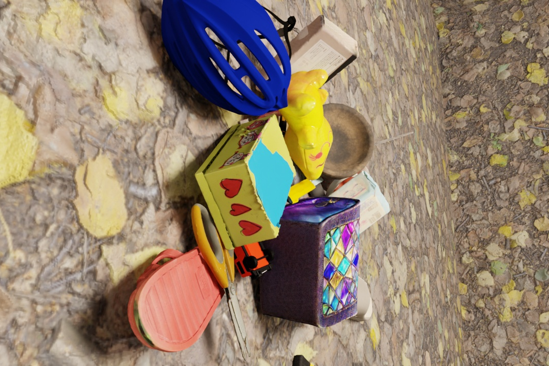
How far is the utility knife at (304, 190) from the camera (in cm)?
90.5
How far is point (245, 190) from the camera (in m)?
0.658
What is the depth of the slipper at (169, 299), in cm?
57.6
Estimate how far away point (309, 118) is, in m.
0.794
